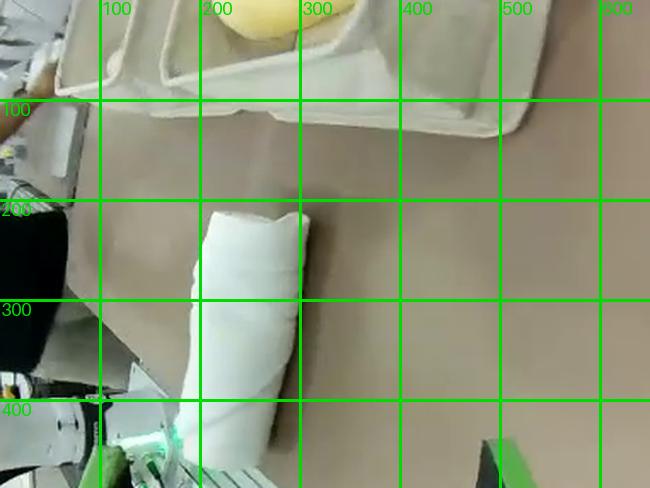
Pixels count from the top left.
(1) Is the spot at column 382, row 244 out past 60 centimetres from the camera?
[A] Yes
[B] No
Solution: [B] No
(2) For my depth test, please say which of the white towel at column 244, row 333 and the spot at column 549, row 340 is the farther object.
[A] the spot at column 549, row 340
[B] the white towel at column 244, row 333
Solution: [B] the white towel at column 244, row 333
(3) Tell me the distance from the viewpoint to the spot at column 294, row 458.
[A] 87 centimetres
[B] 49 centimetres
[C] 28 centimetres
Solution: [B] 49 centimetres
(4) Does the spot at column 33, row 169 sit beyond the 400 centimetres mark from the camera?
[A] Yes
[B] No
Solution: [B] No
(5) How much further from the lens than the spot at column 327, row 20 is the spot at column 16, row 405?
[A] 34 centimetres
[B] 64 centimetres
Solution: [A] 34 centimetres
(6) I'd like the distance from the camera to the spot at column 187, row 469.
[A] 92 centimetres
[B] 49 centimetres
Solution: [A] 92 centimetres
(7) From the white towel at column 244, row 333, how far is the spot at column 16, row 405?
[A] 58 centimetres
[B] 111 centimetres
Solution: [A] 58 centimetres
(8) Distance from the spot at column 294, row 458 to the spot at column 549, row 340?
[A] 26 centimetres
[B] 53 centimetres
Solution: [A] 26 centimetres
